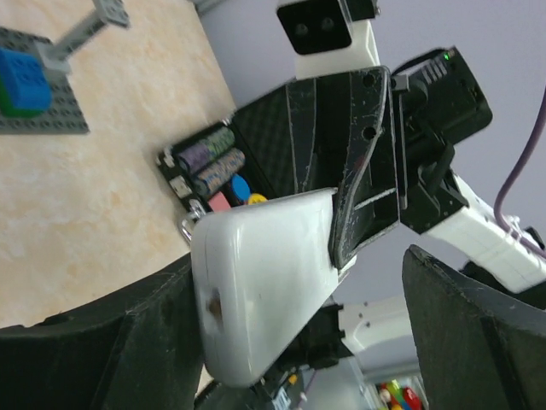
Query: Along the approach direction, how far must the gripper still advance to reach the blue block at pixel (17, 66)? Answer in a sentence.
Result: Along the tool axis, the blue block at pixel (17, 66) sits beyond the tool tip by 262 mm.
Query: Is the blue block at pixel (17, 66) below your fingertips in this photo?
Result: No.
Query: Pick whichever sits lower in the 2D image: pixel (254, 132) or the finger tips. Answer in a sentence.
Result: The finger tips are lower in the 2D image.
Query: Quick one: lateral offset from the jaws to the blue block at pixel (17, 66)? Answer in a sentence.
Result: The left/right displacement of the blue block at pixel (17, 66) relative to the tool tip is 294 mm to the left.
